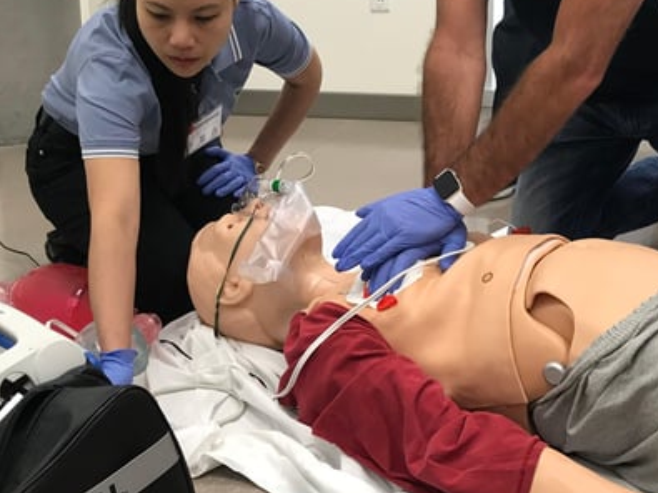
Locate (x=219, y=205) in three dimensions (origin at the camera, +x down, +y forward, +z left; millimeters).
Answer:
(-86, 2063, 228)

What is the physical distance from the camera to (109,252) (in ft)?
5.15

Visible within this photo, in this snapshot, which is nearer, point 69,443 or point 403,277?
point 69,443

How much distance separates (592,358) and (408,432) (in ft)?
0.79

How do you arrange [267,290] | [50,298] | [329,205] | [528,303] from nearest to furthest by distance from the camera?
[528,303] → [267,290] → [50,298] → [329,205]

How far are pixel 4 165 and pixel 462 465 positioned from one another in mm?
2501

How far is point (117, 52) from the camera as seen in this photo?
1.71 meters

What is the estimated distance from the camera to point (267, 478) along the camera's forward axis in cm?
137

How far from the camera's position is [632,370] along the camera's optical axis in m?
1.16

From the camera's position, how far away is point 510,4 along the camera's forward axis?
6.28ft

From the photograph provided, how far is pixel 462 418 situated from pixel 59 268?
41.7 inches

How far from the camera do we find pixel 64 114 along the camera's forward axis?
2.00 metres

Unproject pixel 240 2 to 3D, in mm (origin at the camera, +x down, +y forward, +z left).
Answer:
(-481, 1924, 174)

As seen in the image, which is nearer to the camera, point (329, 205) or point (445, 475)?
point (445, 475)

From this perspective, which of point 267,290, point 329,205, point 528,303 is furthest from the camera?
point 329,205

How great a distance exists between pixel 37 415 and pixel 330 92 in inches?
115

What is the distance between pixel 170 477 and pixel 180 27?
0.75 m

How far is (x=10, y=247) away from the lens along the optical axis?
99.1 inches

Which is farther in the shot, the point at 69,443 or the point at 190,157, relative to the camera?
the point at 190,157

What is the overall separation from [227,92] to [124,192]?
0.46 m

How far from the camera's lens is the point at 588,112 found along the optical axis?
1931mm

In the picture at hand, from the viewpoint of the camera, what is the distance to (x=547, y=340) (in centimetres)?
122

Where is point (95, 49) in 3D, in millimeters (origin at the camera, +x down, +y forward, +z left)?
(-348, 1733, 411)
